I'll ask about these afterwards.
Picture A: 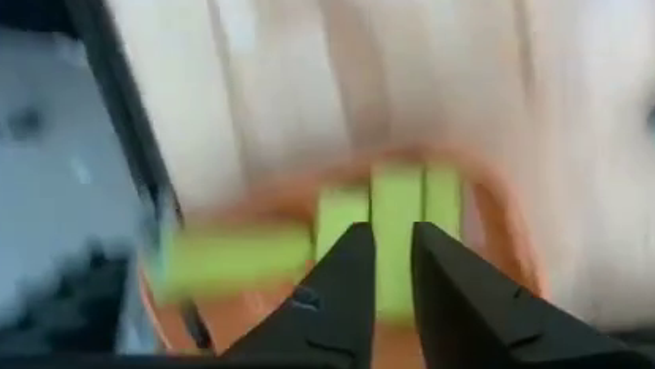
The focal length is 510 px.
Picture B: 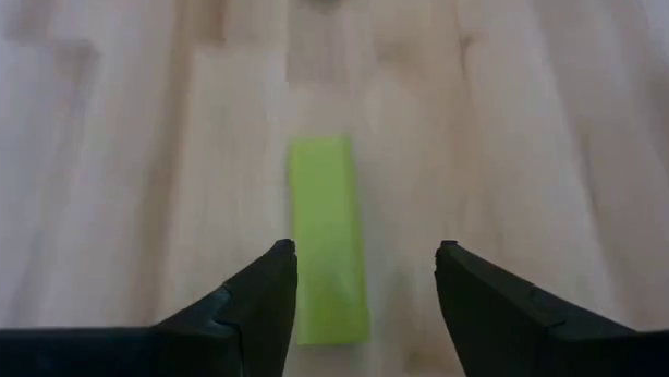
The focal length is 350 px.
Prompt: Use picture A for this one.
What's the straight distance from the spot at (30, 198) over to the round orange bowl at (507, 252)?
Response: Looks like 55.7 inches.

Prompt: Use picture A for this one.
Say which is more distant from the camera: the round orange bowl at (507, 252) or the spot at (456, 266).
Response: Looks like the round orange bowl at (507, 252).

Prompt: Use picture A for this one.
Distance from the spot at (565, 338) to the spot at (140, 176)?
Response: The distance is about 9.7 inches.

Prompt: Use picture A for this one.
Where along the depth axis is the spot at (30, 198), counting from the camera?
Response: Around 53.6 inches.

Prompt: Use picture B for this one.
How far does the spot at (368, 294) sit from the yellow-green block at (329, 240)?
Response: Around 1.1 inches, point to point.

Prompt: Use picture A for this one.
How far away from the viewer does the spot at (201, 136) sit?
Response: Depth: 10.1 inches.

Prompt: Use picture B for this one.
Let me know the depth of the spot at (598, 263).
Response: Roughly 5.7 inches from the viewpoint.

